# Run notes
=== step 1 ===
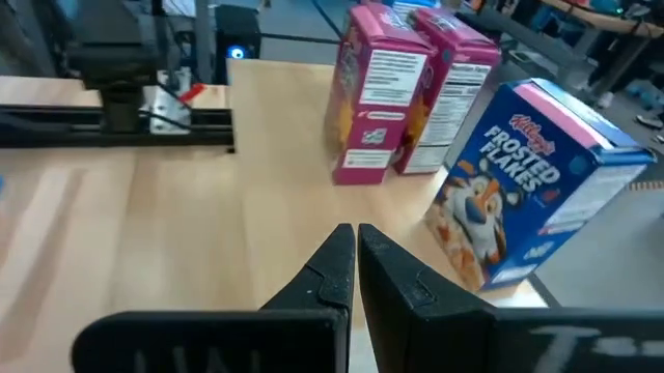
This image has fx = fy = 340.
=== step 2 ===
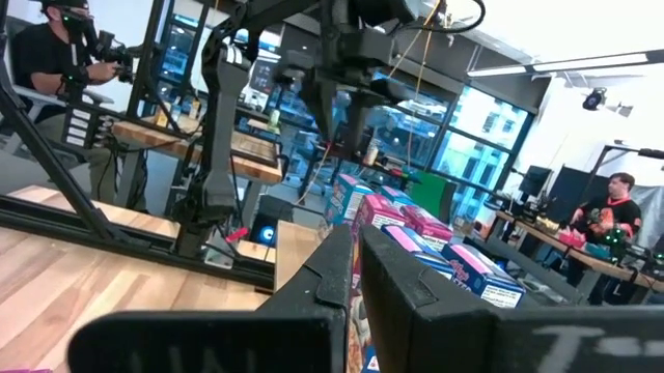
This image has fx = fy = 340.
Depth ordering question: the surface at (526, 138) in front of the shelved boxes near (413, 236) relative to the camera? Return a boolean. false
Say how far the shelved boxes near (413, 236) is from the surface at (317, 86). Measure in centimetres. approx 21.8 centimetres
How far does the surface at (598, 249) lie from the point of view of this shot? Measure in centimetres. About 277.2 centimetres.
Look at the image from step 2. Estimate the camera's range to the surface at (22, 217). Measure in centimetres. Somewhere near 56.4 centimetres.
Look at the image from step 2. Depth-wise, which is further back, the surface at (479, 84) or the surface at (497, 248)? The farther one is the surface at (479, 84).
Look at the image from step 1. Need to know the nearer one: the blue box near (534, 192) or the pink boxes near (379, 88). The blue box.
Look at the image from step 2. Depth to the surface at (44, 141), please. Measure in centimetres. 53.7 centimetres from the camera.
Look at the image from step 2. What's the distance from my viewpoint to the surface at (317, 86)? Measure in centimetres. About 41.1 centimetres from the camera.
